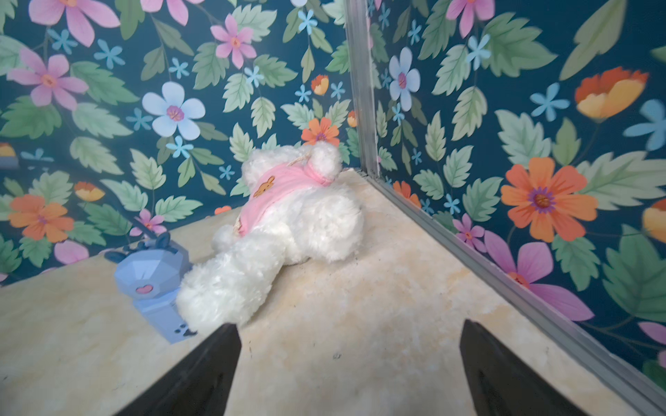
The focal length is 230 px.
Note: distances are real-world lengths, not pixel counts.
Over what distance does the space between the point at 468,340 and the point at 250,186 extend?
340 millimetres

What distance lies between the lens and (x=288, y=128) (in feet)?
1.584

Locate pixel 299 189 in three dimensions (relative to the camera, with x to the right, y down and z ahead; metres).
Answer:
(-0.050, -0.016, 0.285)

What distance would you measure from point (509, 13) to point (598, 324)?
0.964 ft

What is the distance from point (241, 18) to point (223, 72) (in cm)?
8.7

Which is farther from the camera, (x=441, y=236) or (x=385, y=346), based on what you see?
(x=441, y=236)

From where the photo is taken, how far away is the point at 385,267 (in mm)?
295

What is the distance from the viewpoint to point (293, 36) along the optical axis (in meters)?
0.424

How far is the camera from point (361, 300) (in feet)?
0.852

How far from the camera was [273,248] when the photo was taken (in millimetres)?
257

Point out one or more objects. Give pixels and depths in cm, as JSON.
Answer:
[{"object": "pink shirt", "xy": [271, 193], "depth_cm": 29.6}, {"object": "blue gadget", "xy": [151, 277], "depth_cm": 21.6}]

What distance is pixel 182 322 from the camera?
0.242 m

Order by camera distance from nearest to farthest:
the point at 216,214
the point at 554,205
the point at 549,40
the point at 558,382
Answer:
1. the point at 558,382
2. the point at 549,40
3. the point at 554,205
4. the point at 216,214

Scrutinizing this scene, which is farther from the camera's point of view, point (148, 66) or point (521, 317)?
point (148, 66)

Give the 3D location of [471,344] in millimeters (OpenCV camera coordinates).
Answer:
(49, 49, 87)

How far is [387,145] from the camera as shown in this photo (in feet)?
1.602

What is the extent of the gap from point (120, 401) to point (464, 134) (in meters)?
0.453

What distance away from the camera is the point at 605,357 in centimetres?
18.8
